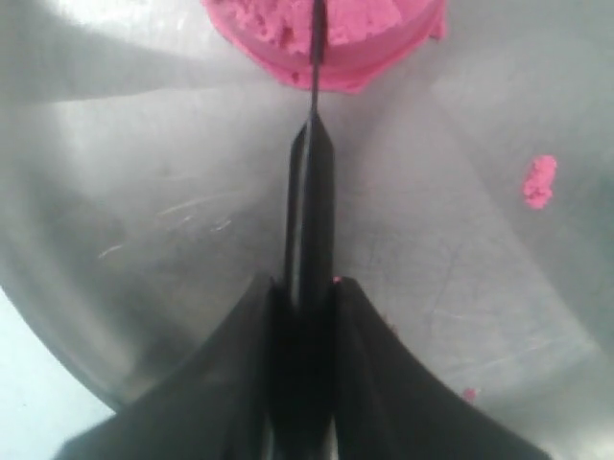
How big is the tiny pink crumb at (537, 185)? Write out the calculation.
Actual span ≈ 1.5 cm
Edges: (534, 208), (543, 155)
Span in pixels = √((543 − 534)² + (208 − 155)²) = 54 px
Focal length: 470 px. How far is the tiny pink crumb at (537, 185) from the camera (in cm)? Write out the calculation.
Distance from the camera = focal length × actual span / span in pixels = 470 × 1.5 / 54 = 13.1 cm
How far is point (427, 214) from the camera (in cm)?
13.7
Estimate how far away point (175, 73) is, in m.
0.135
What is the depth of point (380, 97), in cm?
13.5
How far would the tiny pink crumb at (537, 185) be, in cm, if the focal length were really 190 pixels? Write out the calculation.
Distance from the camera = focal length × actual span / span in pixels = 190 × 1.5 / 54 = 5.3 cm
